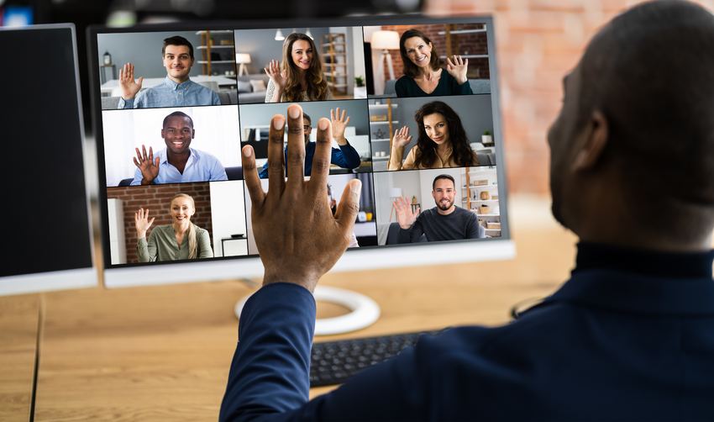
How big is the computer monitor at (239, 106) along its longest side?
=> roughly 52.0 centimetres
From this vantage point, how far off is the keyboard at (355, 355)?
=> roughly 97.6 centimetres
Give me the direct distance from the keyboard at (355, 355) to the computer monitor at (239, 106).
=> roughly 38.4 centimetres
